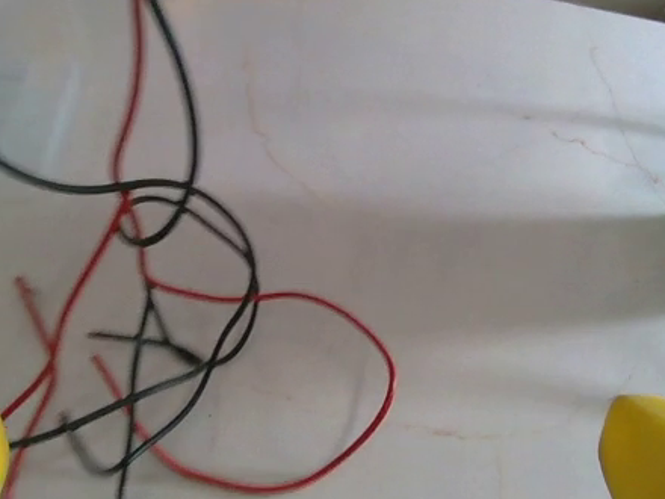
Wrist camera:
Q1. What is the depth value of the point at (221, 108) (millimetres)?
A1. 416

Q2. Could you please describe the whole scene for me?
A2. Several thin, flexible cables or wires, some red and some black, lie tangled on a pale surface with faint reddish-brown lines. Most of the tangle is on the left, while the right side is largely clear. Yellow tips, probably the gripper's, show at the left and right edges.

Q3. Compare the point at (127, 76) with the point at (476, 477): which one is closer to the camera?
A3. point at (476, 477)

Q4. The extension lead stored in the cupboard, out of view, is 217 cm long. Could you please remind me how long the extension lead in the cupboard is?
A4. The extension lead in the cupboard is 217 cm long.

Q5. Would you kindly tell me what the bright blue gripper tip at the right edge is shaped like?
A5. The tip at the right edge is actually yellow rather than blue, and it looks like a blunt, rounded block.

Q6. camera to the point at (487, 194) distance pls
(in millimetres)
A6. 385

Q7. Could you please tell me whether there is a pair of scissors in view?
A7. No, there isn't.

Q8. Can you tell how far the point at (526, 182) is from the camera (millimetres)?
A8. 394

